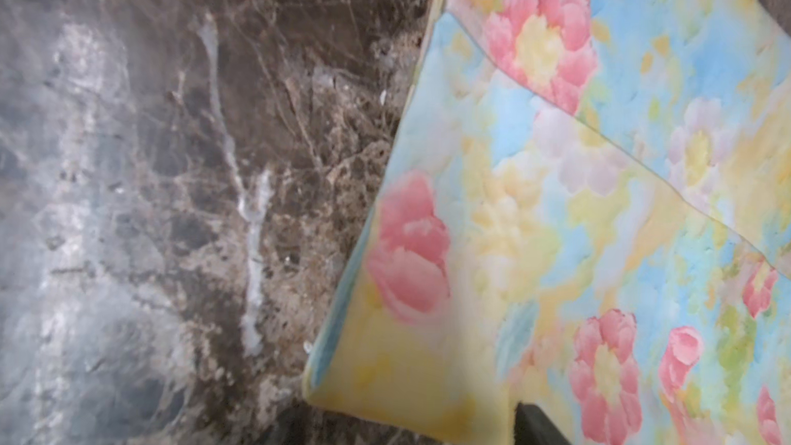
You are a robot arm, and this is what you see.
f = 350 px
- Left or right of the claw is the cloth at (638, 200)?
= right
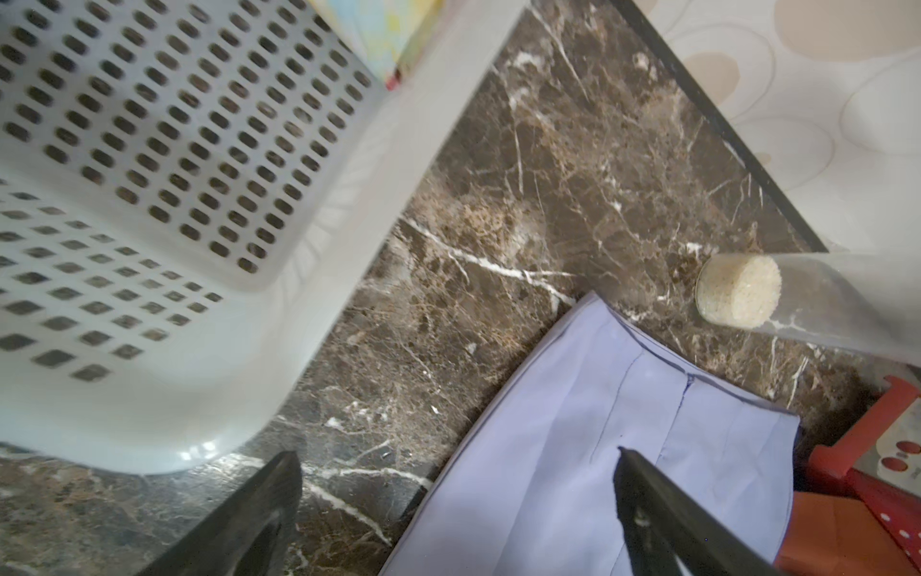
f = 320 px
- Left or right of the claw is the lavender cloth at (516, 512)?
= right
